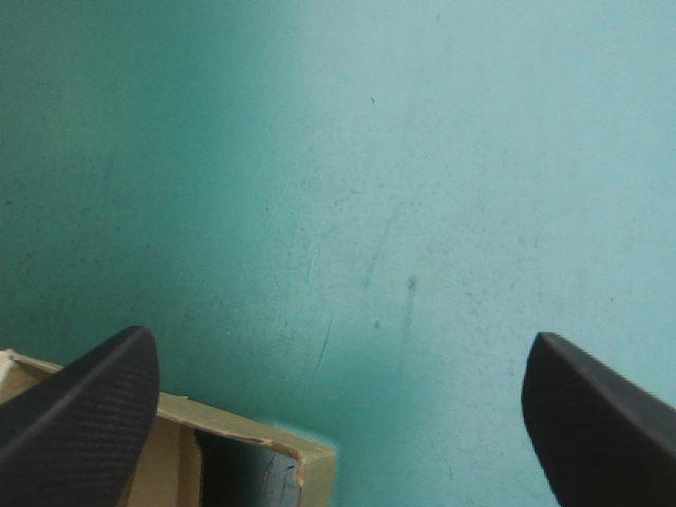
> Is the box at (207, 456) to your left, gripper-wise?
yes
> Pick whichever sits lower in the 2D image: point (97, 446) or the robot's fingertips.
point (97, 446)
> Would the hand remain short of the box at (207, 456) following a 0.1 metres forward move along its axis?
yes
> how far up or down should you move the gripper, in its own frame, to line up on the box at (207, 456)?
0.188 metres down
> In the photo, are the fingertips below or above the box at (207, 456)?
above
